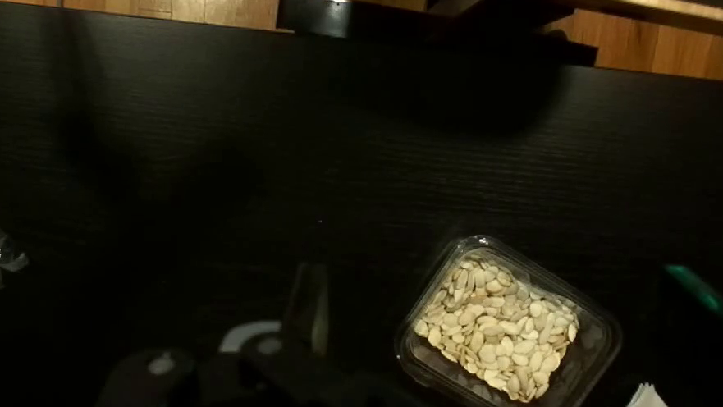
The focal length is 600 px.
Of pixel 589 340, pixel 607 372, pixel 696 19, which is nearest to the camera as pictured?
pixel 696 19

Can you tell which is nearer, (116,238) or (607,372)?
(116,238)

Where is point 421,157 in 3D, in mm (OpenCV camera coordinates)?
(56, -42, 565)

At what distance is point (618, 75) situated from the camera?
565 mm

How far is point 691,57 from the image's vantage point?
1.36m

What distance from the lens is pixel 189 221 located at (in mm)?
561

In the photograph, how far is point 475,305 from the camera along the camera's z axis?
568 millimetres

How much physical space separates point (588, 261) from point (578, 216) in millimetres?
47

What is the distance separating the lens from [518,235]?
58.2cm

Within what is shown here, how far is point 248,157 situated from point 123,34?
0.487ft

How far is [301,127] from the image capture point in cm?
55.4

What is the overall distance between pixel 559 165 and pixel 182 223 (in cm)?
35.9

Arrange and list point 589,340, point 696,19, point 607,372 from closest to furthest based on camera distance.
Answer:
1. point 696,19
2. point 589,340
3. point 607,372

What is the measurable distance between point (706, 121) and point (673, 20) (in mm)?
104

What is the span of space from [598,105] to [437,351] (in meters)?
0.28

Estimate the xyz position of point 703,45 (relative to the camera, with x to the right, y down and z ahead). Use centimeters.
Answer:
(76.9, -35.5, 135.5)

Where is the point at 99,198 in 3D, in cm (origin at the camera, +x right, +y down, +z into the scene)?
(-23.8, -0.4, 55.2)

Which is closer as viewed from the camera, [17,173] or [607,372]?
[17,173]

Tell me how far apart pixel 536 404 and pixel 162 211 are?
1.307 feet

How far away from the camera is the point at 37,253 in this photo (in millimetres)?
555

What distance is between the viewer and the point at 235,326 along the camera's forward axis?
1.897 ft

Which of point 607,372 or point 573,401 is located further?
point 607,372

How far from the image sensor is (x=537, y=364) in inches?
22.48
